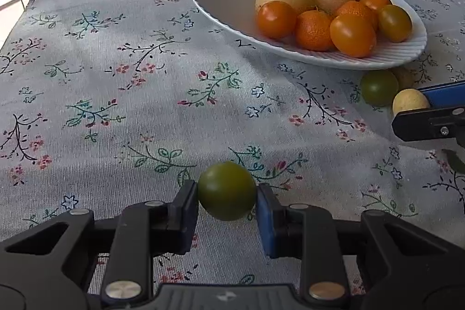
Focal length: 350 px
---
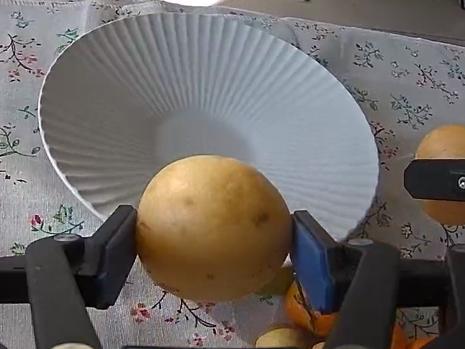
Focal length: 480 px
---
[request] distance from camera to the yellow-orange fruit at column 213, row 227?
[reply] Approx. 10.8 centimetres
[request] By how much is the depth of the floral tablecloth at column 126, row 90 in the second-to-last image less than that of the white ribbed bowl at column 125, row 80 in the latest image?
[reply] 6.5 centimetres
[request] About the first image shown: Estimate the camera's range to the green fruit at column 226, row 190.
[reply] Approx. 11.7 centimetres
